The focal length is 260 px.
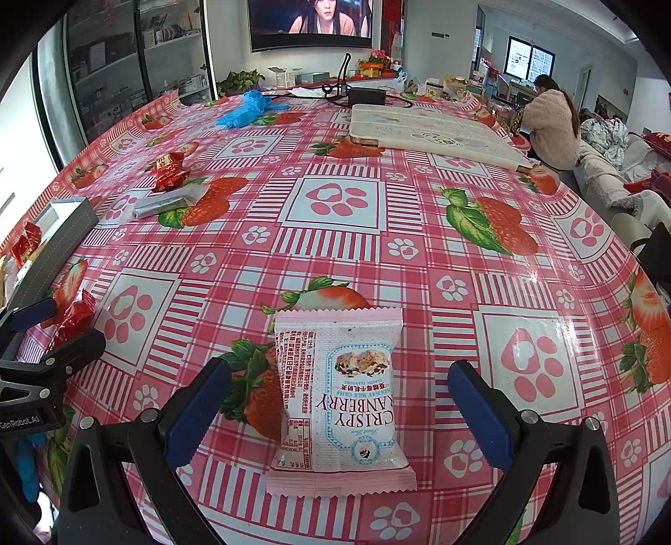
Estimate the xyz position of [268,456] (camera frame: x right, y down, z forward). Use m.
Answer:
(-0.029, 0.071, 0.088)

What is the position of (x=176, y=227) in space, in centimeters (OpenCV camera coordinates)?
(-13.2, -4.8, 17.7)

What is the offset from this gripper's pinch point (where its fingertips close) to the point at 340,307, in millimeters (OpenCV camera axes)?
(0, -26, 4)

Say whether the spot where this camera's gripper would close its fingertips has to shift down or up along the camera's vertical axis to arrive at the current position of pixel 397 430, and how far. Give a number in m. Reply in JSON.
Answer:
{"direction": "down", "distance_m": 0.024}

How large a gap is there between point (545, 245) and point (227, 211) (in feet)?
0.870

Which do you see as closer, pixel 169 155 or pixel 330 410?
pixel 330 410

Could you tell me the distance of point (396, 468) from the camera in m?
0.076

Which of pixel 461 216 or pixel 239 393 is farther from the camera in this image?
pixel 461 216

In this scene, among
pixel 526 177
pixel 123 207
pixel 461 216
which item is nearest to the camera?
pixel 461 216

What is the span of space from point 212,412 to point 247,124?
40.6 centimetres

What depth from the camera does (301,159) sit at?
0.236 meters

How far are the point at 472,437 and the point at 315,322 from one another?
90 mm

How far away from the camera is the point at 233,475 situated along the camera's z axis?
81 millimetres

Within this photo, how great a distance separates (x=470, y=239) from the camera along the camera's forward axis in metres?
0.165

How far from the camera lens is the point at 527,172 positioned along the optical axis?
0.820 feet

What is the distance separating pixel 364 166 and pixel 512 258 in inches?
6.10

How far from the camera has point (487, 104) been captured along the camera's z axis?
0.833 m

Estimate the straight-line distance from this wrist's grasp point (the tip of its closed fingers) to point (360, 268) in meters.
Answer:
0.052

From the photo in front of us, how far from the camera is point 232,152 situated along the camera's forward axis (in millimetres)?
261

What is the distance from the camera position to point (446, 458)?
86 millimetres

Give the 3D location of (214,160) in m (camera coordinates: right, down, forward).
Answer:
(-0.144, -0.148, 0.253)

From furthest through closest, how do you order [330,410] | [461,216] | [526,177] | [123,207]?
[526,177]
[123,207]
[461,216]
[330,410]

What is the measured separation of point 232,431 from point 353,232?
0.446ft

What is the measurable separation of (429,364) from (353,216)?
0.112 meters

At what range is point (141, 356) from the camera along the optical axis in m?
0.112

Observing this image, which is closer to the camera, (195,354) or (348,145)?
(195,354)

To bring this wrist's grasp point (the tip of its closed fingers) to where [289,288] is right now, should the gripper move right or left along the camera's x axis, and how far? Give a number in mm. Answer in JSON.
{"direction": "left", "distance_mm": 28}
